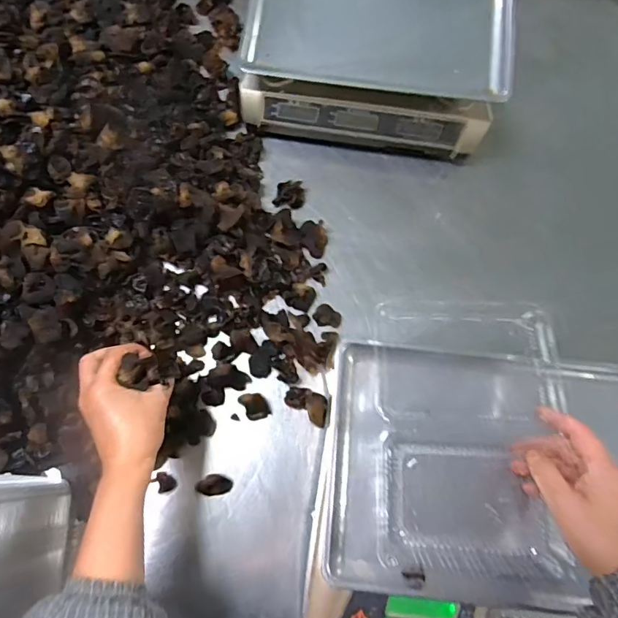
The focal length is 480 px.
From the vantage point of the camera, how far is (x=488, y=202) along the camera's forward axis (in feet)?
2.41

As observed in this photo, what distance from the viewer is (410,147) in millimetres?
722

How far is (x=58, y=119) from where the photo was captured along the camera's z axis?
1.945 ft

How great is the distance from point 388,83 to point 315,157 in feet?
0.45

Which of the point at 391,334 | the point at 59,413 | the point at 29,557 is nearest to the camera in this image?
the point at 29,557

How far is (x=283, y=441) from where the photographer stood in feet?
1.99

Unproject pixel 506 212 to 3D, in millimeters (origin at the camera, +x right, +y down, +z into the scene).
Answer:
(277, -136, 735)

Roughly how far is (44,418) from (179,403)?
0.16 m

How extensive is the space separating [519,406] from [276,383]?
0.917ft

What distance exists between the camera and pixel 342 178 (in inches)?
28.53

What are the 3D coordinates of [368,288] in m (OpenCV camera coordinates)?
(0.077, -0.027, 0.676)

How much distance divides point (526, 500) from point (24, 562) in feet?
1.60

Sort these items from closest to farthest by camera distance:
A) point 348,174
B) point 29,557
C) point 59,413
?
point 29,557 < point 59,413 < point 348,174

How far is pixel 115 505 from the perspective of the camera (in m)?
0.41

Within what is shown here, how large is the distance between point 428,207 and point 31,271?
0.54m

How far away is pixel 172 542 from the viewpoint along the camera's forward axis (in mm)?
552

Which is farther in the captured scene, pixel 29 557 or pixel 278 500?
pixel 278 500

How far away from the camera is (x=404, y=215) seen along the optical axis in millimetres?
718

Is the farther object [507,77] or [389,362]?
[507,77]

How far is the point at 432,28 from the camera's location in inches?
26.58

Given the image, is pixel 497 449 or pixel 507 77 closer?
pixel 497 449

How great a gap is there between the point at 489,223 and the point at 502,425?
30.5 centimetres

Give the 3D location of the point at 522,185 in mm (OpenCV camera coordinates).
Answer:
(304, -178, 748)
